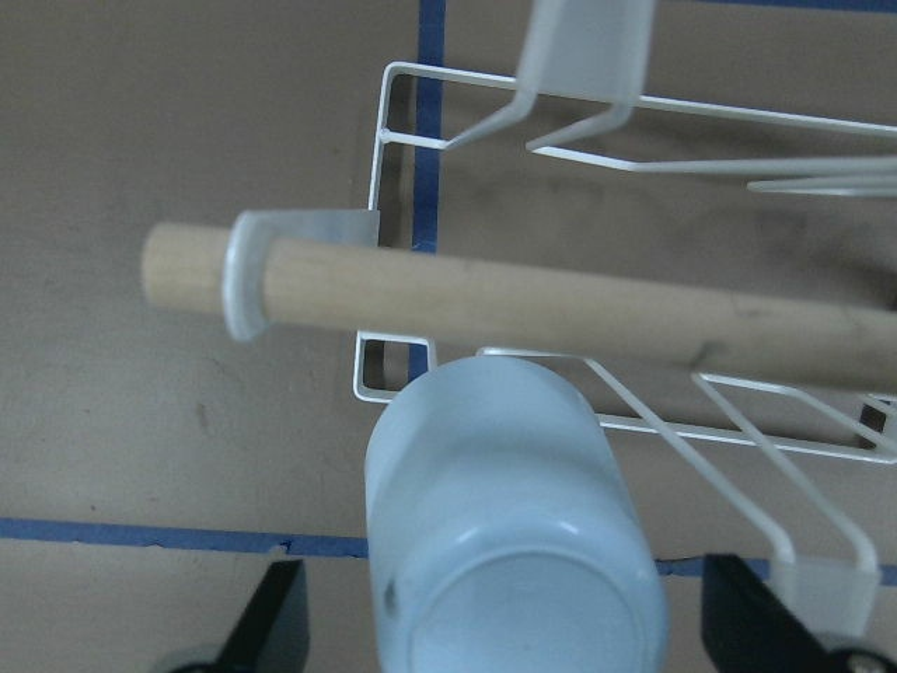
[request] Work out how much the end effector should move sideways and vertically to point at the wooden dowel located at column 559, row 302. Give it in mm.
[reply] Right: 4 mm, up: 69 mm
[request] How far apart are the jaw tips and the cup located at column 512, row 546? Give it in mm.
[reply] About 46 mm
